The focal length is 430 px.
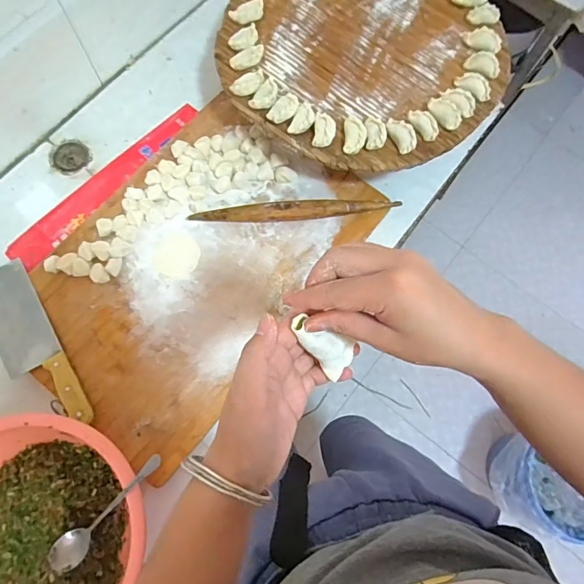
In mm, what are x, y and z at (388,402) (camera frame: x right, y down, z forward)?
(303, 346, 1364)

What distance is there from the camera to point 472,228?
154.4cm

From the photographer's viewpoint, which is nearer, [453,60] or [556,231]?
[453,60]

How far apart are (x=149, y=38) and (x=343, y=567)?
0.917 meters

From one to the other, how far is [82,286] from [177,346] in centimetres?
17.9

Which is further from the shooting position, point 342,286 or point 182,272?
point 182,272

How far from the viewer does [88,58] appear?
0.756m

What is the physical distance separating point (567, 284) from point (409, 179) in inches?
38.97

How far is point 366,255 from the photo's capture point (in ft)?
0.901

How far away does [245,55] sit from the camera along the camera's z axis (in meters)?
0.664

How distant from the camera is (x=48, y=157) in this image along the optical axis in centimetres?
76.4

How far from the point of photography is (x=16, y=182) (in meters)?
0.752

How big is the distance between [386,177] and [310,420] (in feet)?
2.648

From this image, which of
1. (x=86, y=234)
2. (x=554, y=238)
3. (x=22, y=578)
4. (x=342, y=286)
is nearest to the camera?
(x=342, y=286)

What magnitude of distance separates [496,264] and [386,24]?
3.277ft

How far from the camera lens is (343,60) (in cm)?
69.7

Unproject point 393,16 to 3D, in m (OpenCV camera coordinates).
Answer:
(0.170, -0.464, 0.733)

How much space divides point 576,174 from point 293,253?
1.476 metres

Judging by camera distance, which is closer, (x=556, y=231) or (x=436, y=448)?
(x=436, y=448)

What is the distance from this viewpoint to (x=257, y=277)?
0.678m

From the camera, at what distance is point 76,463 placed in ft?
1.912

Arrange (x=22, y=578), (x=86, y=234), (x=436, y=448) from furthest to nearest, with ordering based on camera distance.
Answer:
(x=436, y=448) > (x=86, y=234) > (x=22, y=578)

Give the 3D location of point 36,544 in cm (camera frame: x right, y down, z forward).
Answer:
(-31.2, 30.8, 52.9)
